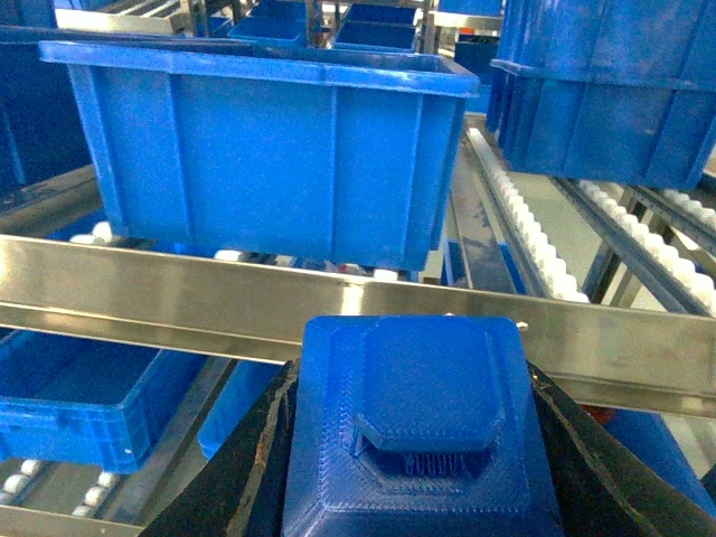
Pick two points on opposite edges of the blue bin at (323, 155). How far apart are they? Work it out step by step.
Physical span ≈ 31.4 cm
Endpoints: (87, 137), (453, 165)
Span in pixels = √((453 - 87)² + (165 - 137)²) = 367 px
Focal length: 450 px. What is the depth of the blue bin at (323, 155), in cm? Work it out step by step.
Distance from the camera = focal length · physical span / span in pixels = 450 · 31.4 / 367 = 38.5 cm
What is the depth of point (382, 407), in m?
0.07
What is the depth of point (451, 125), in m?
0.36
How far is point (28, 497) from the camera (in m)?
0.79
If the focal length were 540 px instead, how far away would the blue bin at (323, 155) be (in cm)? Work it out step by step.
Distance from the camera = focal length · physical span / span in pixels = 540 · 31.4 / 367 = 46.2 cm
